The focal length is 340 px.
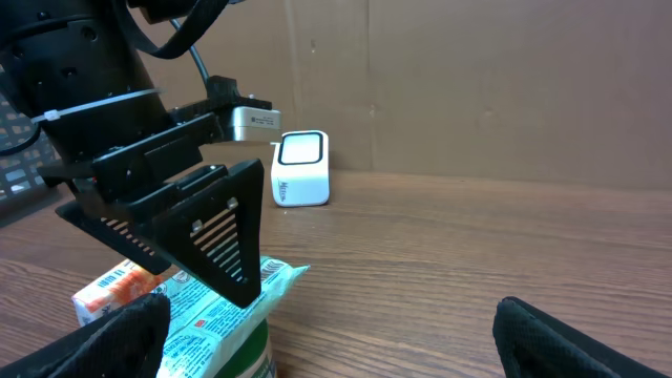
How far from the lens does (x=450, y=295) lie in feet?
1.136

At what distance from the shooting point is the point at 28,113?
15.7cm

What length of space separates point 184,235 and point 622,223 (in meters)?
0.525

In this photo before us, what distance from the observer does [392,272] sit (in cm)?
38.5

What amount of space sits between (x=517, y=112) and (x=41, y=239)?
0.749 m

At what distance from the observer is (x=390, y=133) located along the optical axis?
0.613m

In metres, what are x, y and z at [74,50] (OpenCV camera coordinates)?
(-0.117, -0.062, 0.152)

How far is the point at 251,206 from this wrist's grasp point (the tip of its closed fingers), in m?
0.105

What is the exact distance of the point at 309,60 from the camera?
60.4 centimetres

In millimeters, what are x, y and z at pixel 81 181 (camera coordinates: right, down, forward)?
(-123, -3, 165)

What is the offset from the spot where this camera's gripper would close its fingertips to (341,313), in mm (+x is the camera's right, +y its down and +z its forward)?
(9, 89, 240)

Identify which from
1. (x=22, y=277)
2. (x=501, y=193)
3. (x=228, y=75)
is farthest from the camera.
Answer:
(x=228, y=75)

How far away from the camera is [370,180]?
0.616 meters

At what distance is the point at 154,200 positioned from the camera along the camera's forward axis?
154 mm

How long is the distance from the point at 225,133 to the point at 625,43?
54.2 centimetres

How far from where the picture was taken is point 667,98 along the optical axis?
0.461 meters

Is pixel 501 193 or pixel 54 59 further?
pixel 501 193

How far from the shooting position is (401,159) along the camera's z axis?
627 millimetres

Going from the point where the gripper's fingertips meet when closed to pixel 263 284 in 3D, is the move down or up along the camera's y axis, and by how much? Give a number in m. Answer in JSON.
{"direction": "down", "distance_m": 0.030}

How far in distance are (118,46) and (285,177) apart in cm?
36.2

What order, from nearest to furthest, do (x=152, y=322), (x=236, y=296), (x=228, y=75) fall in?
1. (x=152, y=322)
2. (x=236, y=296)
3. (x=228, y=75)

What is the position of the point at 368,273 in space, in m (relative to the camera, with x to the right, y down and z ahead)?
(0.040, 0.097, 0.386)

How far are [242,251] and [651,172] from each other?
0.617 metres

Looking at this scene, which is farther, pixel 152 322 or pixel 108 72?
pixel 108 72

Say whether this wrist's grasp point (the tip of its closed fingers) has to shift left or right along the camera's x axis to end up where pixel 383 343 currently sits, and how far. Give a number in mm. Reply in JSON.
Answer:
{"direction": "right", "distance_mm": 45}

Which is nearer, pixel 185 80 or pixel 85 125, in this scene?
pixel 85 125

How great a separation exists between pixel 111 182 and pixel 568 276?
416mm
